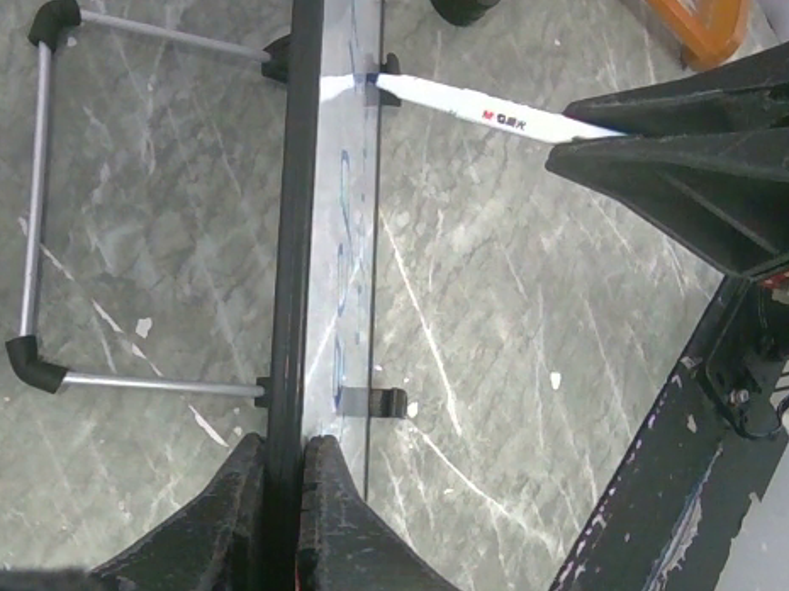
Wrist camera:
Determine how far the end effector tips are from the white marker at (x=479, y=109).
Options: 0.08 m | 0.05 m | 0.15 m
0.15 m

